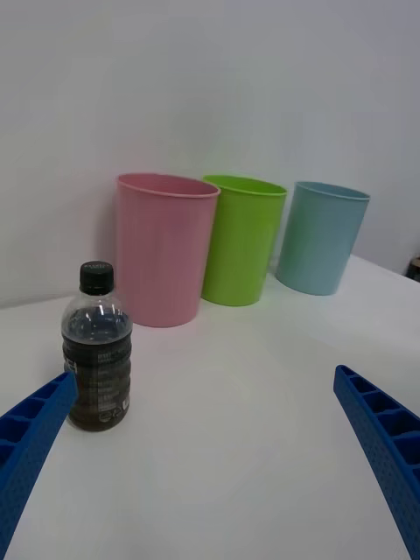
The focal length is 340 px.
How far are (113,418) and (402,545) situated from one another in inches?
11.65

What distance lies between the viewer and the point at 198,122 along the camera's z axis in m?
0.63

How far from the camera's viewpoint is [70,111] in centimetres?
50.5

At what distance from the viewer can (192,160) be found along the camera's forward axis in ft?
2.13

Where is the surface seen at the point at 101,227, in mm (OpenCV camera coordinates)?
(-187, -96, 601)

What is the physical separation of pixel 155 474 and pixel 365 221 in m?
0.96

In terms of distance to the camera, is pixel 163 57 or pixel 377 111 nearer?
pixel 163 57

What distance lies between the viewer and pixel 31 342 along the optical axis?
49.0 cm

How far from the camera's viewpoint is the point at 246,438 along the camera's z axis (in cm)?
38.1

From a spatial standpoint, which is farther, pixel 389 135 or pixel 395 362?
pixel 389 135

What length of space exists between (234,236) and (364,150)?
557 millimetres

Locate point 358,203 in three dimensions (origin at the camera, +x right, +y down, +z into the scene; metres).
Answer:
(0.299, -0.157, 0.684)

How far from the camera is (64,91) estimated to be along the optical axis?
1.610ft

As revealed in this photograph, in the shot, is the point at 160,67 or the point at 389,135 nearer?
the point at 160,67

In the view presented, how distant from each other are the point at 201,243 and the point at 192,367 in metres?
0.19

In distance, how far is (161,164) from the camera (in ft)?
2.03

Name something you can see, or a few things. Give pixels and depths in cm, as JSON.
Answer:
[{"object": "bottle", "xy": [98, 351], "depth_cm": 32.4}]

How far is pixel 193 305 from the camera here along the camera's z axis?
1.936 ft
